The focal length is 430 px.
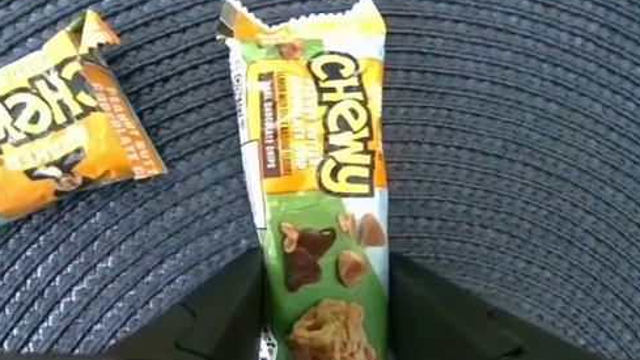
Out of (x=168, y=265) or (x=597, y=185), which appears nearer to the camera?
(x=168, y=265)

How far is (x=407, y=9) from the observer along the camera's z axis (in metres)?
0.120

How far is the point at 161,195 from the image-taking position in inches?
4.10

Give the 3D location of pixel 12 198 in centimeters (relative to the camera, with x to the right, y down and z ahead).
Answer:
(-6.9, 0.4, 9.0)

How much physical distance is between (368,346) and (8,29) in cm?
11.2

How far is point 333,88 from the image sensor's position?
0.329 ft

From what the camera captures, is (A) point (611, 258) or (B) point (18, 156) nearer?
(B) point (18, 156)

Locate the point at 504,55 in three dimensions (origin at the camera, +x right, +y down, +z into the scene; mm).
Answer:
(52, -35, 125)

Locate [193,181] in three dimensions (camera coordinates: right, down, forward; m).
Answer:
(-0.032, 0.000, 0.106)

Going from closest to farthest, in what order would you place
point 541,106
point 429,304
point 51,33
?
point 429,304 < point 51,33 < point 541,106

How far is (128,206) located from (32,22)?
5.0 centimetres

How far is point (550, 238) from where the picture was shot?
124 millimetres

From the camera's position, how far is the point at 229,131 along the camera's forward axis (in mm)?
109

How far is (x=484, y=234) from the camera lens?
4.74 inches

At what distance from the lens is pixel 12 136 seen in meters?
0.090

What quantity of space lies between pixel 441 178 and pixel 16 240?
0.361 feet

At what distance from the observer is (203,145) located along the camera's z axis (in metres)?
0.107

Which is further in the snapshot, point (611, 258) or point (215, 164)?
point (611, 258)

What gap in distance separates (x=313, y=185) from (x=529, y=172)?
6.7 centimetres

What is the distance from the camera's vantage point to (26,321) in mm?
96

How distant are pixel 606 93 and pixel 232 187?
11.2 cm

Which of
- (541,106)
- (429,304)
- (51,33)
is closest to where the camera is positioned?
(429,304)

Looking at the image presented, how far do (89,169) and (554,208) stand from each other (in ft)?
0.407
